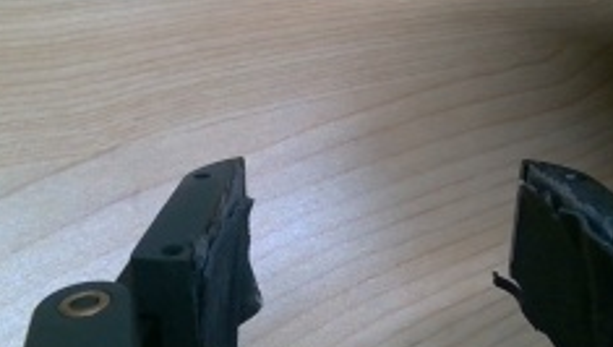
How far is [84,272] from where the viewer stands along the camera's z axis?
13.2cm

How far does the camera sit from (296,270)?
146 millimetres

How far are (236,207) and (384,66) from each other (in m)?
0.106

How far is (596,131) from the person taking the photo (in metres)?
0.198

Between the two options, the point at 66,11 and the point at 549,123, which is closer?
the point at 66,11

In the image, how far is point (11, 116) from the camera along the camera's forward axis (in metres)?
0.143

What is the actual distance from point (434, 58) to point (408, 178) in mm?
48

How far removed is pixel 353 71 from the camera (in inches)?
7.02

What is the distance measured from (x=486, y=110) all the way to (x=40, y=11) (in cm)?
13.7

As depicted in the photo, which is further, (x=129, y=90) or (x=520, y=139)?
(x=520, y=139)

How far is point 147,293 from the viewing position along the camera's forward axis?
7.3 centimetres

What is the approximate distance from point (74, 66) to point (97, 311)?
10.2 cm

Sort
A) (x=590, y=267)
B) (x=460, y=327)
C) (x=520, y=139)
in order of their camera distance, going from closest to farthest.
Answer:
(x=590, y=267)
(x=460, y=327)
(x=520, y=139)

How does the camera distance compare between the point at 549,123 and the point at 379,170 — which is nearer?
the point at 379,170

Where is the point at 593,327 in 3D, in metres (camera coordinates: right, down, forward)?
(0.039, 0.021, 0.074)

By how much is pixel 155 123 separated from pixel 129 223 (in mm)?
29

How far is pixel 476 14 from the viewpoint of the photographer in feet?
0.673

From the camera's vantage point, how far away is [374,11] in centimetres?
19.2

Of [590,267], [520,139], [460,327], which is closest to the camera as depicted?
[590,267]

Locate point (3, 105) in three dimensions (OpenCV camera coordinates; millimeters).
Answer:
(-75, -17, 143)

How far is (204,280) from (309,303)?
73 mm

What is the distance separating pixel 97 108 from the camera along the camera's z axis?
15.0 centimetres

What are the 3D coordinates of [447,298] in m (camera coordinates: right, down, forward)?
(0.039, 0.035, 0.154)
